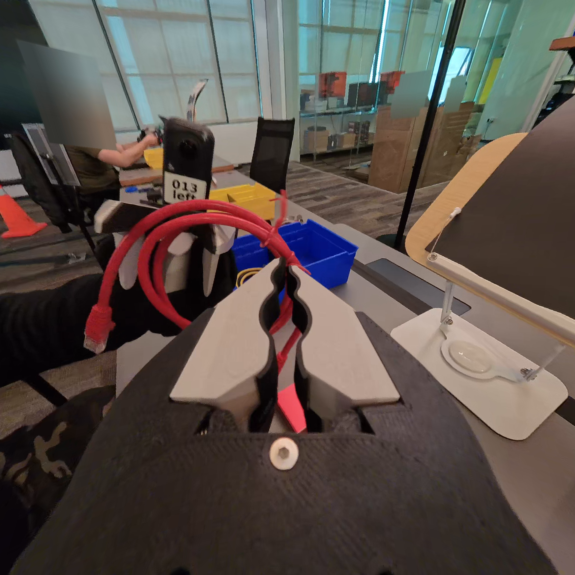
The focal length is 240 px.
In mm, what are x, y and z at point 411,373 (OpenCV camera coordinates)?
(36, 25, 71)

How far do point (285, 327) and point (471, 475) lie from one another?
0.459m

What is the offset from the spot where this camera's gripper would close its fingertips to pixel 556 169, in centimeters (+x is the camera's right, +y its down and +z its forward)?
(35.7, -14.2, 16.8)

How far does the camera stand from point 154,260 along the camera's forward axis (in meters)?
0.156

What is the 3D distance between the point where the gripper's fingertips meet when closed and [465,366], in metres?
0.418

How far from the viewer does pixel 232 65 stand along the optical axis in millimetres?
4228

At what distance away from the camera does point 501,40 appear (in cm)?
345.1

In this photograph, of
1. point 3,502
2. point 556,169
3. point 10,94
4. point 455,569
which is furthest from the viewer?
point 10,94

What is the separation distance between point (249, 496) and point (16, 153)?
8.155 feet

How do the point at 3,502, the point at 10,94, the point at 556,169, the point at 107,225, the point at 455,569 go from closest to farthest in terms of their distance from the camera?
the point at 455,569
the point at 107,225
the point at 3,502
the point at 556,169
the point at 10,94

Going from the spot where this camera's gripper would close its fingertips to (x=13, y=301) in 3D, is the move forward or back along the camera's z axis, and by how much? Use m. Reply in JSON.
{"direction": "forward", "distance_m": 0.146}

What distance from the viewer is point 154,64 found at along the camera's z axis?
3763 mm

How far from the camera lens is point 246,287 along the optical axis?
108 millimetres

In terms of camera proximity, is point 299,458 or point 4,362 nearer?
point 299,458

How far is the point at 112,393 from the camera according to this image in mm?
433

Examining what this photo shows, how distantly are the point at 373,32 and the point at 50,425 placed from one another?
694.2 cm

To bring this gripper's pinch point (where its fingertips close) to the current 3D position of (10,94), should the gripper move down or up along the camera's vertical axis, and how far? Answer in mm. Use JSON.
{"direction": "up", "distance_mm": 1834}

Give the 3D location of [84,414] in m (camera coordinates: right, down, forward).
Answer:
(-0.325, 0.202, 0.386)

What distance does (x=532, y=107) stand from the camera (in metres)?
2.778

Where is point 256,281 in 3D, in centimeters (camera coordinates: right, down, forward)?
(-1.4, -0.3, 11.3)

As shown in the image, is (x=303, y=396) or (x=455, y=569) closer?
(x=455, y=569)

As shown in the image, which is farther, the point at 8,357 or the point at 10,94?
the point at 10,94

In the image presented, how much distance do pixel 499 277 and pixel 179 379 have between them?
15.63 inches

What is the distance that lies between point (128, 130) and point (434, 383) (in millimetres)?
5388

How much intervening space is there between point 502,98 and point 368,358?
5.110 meters

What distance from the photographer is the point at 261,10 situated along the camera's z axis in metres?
3.991

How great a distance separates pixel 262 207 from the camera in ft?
3.156
